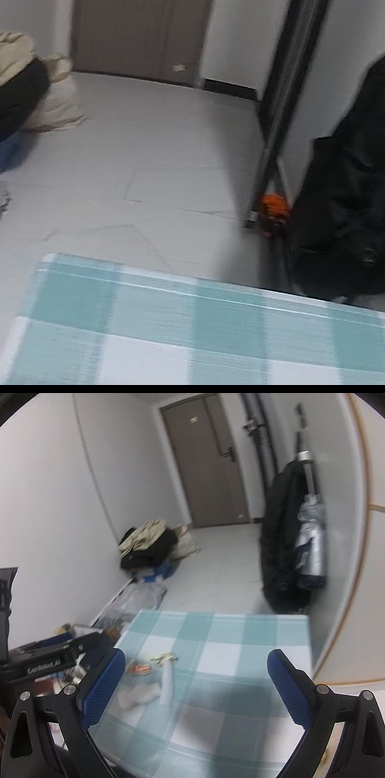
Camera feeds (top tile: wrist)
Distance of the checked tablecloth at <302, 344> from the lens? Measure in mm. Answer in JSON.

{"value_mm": 332}

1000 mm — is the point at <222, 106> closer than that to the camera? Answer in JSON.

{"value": false}

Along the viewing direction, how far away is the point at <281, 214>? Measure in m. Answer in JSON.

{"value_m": 1.163}

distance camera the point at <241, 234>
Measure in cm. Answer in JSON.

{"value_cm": 117.8}

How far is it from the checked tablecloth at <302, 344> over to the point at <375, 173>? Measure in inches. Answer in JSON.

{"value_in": 10.2}

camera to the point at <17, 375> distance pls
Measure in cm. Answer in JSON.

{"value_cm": 25.1}

